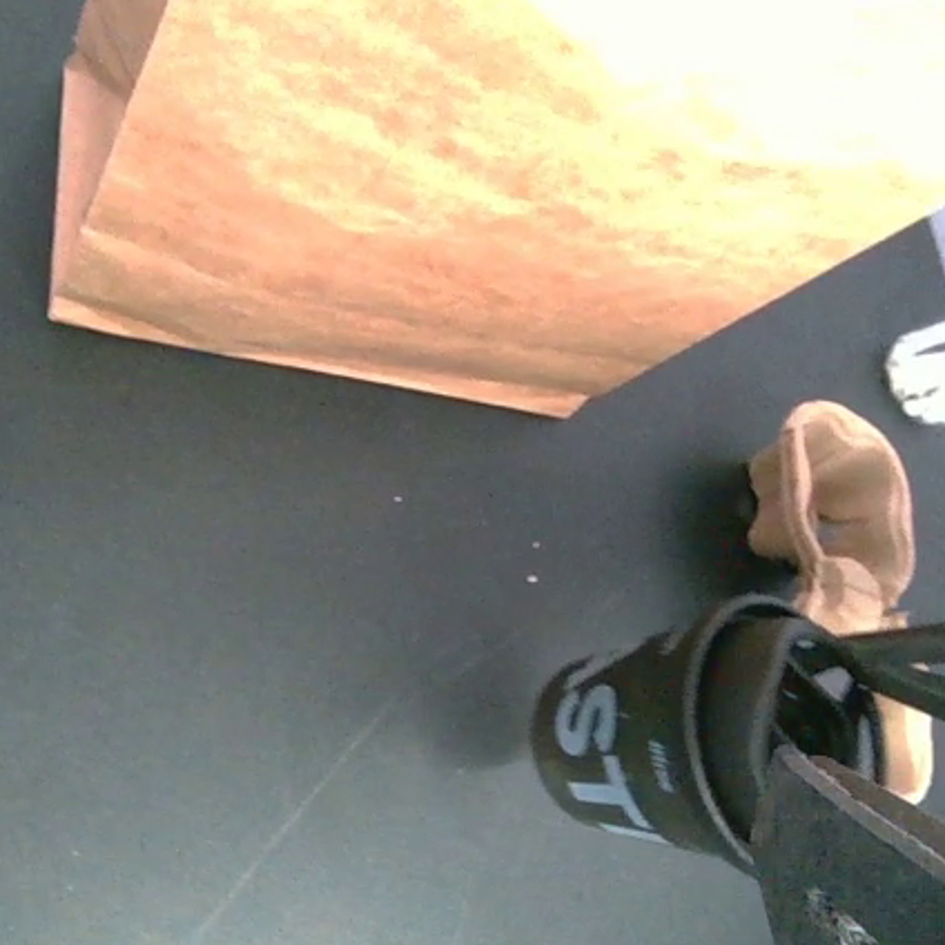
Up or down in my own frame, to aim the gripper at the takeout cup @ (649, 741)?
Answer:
Down.
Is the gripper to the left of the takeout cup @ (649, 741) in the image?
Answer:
Yes.
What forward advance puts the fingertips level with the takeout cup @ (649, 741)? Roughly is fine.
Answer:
Around 14cm.
